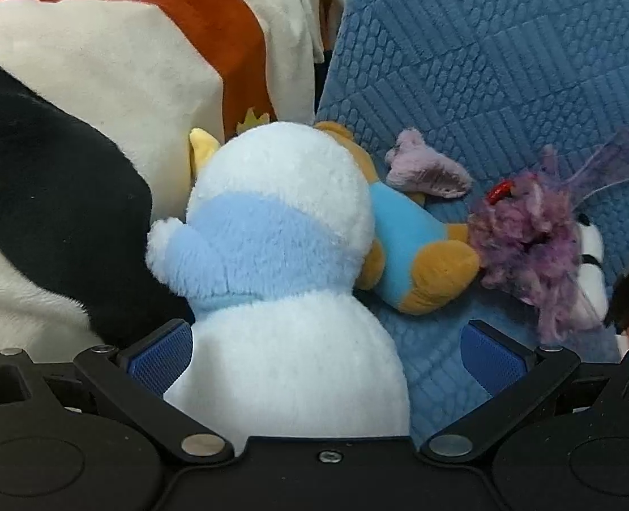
The camera is separated from the blue shirt at pixel column 410, row 243 by 29.7 cm.
The vector from the purple fluffy toy at pixel column 529, row 236 to the blue shirt at pixel column 410, row 243 has a length of 9.5 cm.
Given the blue quilted cushion at pixel column 529, row 5 and point column 259, row 306, the farther one from the lens is the blue quilted cushion at pixel column 529, row 5.
In this image, the depth of the purple fluffy toy at pixel column 529, row 236 is roughly 29.4 cm.
